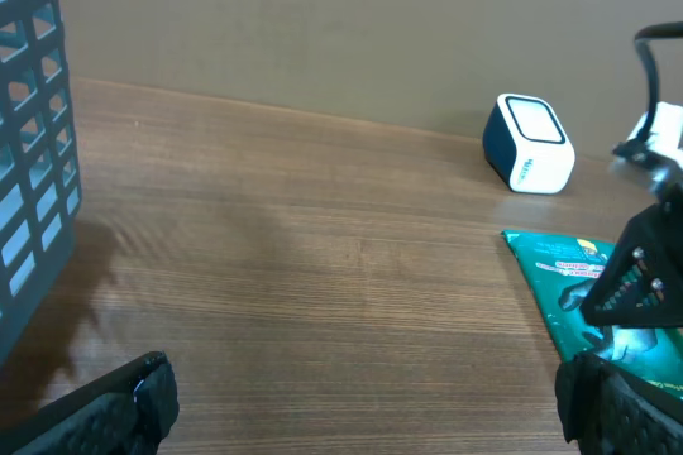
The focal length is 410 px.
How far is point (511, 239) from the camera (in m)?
0.434
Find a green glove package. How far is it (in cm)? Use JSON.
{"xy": [562, 259], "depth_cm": 41.6}
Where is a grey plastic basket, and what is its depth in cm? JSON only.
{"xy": [24, 194], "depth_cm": 22.9}
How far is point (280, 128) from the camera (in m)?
0.536
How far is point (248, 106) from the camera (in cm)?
56.7
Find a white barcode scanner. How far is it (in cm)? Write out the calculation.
Position in the image: (528, 145)
Edge pixels: (483, 143), (569, 143)
Span in the image = 569 - 483 = 86 px
True span ~ 11.1 cm
Distance = focal length * true span / span in the image = 410 * 11.1 / 86 = 52.9 cm
